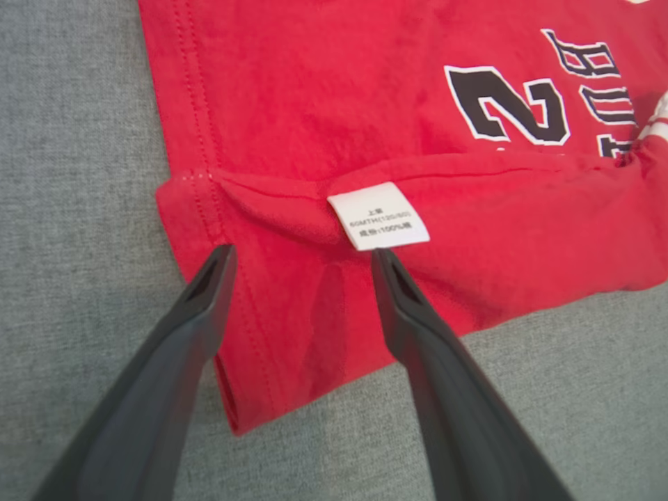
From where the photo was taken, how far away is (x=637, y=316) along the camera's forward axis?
21.2 cm

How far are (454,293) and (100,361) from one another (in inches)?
5.11

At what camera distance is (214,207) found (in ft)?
0.379

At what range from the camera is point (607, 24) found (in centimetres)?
23.6

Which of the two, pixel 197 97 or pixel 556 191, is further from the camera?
pixel 556 191

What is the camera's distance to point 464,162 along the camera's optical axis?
154mm

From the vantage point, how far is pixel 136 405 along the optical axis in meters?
0.057

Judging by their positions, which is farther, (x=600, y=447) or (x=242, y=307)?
(x=600, y=447)

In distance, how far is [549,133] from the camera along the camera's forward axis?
18.9 cm

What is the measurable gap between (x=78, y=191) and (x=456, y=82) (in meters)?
0.169

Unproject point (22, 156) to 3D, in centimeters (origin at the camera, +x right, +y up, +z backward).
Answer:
(-10.1, 3.0, -9.7)

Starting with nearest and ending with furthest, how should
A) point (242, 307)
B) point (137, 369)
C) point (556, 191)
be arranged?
point (137, 369) → point (242, 307) → point (556, 191)

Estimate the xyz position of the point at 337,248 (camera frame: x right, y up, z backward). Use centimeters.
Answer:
(0.1, 0.1, -12.9)

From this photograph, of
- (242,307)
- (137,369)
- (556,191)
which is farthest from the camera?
(556,191)

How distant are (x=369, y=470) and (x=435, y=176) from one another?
0.119m

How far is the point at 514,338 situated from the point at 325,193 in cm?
11.4

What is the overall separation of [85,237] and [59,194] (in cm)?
1.7

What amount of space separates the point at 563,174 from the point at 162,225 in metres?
0.181

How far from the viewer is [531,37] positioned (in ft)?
0.658

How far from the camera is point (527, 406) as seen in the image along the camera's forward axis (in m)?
0.169

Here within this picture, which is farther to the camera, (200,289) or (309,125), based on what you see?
(309,125)

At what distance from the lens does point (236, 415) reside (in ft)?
0.363

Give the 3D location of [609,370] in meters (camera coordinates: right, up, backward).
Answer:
(0.146, -0.064, -0.196)
